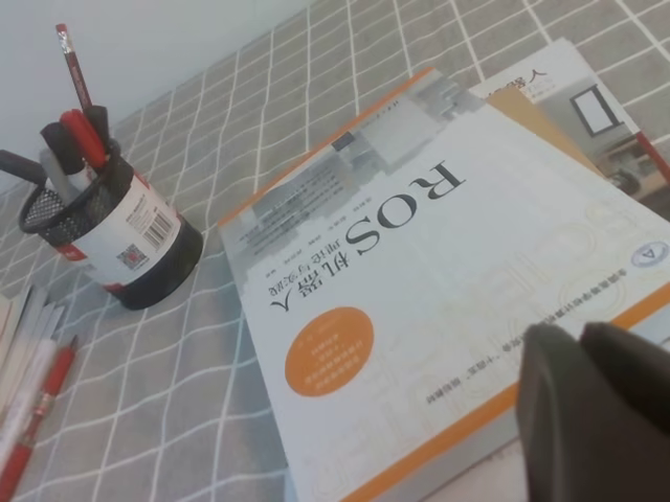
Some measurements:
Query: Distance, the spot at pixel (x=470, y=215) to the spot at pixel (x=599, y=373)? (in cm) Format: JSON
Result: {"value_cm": 24.8}
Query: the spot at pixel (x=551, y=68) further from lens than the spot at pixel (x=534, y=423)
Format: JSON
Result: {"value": true}
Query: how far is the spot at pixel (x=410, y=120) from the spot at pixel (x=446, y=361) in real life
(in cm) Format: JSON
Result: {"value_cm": 20.5}
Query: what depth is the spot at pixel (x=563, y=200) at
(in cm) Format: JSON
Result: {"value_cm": 31.4}
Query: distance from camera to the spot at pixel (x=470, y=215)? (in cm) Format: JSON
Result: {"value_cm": 34.1}
